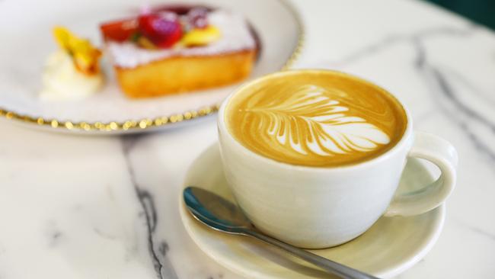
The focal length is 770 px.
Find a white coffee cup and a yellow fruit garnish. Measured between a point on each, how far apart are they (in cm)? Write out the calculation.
White coffee cup: at (332, 187), depth ≈ 34.9 cm
Yellow fruit garnish: at (78, 50), depth ≈ 54.5 cm
Gap across the image ≈ 18.0 cm
Depth gap = 54.5 − 34.9 = 19.6 cm
Straight-line distance = √(gap across the image² + depth gap²) = √(18.0² + 19.6²) = 26.6 cm
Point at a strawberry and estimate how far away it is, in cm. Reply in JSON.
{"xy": [161, 28], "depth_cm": 53.5}
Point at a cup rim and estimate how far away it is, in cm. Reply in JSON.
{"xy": [313, 168], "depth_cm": 34.7}
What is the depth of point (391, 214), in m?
0.379
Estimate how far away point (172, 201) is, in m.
0.426
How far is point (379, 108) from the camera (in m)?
0.390
